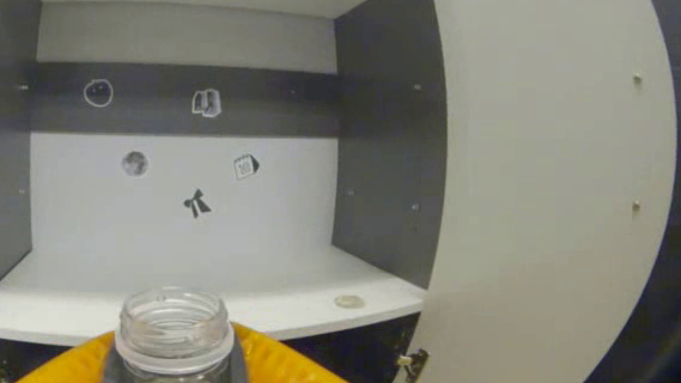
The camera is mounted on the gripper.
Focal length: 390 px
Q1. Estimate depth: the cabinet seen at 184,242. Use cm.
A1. 57.4 centimetres

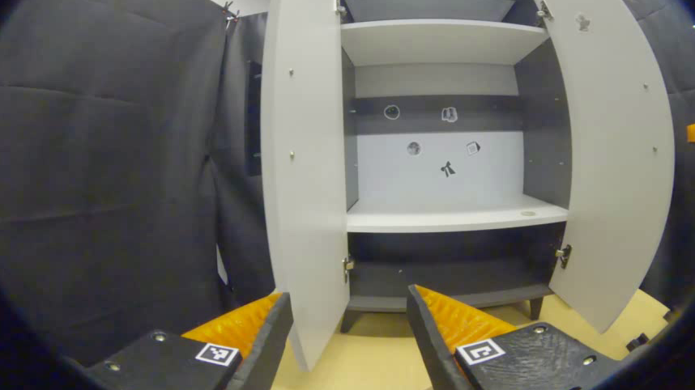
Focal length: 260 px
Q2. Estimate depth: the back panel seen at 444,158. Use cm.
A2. 71.7 centimetres

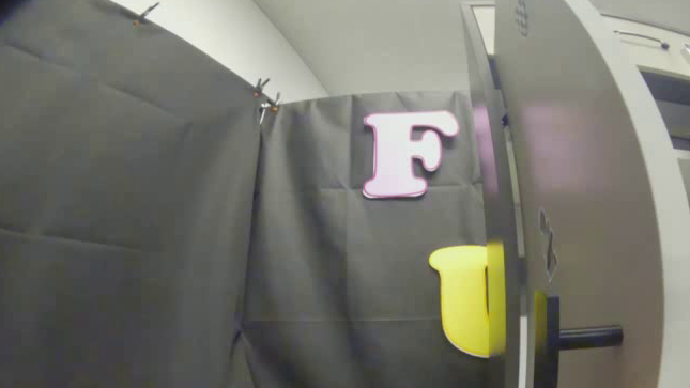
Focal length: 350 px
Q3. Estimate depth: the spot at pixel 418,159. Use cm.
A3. 107.7 centimetres

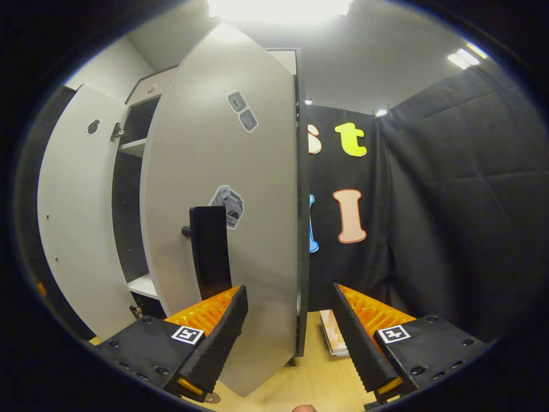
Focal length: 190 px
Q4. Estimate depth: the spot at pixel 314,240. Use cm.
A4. 83.1 centimetres

